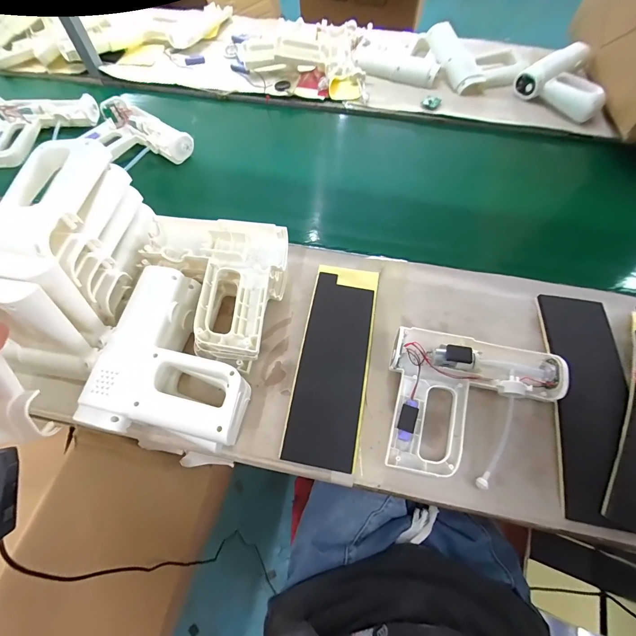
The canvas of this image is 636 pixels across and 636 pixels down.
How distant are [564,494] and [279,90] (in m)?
0.906

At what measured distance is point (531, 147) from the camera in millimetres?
734

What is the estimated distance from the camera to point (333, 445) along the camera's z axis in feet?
1.337

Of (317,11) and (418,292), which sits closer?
(418,292)

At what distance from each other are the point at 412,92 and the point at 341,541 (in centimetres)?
87.6

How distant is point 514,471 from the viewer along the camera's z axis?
0.392 m

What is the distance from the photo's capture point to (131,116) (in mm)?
665

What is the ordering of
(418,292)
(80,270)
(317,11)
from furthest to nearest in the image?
(317,11)
(418,292)
(80,270)

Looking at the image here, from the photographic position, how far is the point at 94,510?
0.407m

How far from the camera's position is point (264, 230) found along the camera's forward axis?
1.466 feet

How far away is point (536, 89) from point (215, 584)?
1.519 meters

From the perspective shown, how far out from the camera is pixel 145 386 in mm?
370

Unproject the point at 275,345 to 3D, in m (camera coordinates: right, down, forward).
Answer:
(-0.064, 0.041, 0.467)

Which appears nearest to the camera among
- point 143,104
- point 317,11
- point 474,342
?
point 474,342

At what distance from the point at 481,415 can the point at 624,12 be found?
2.798 feet

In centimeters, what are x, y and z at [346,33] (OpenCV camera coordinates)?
(7.2, -72.7, 80.5)

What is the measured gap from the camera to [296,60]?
732 mm

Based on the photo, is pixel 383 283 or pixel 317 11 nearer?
pixel 383 283

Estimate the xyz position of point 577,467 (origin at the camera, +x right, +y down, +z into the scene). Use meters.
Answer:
(0.312, 0.180, 0.378)

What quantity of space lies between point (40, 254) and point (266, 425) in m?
0.322

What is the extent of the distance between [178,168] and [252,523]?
1.024 m

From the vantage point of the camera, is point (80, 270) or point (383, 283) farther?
point (383, 283)

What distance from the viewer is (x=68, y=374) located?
1.328 ft
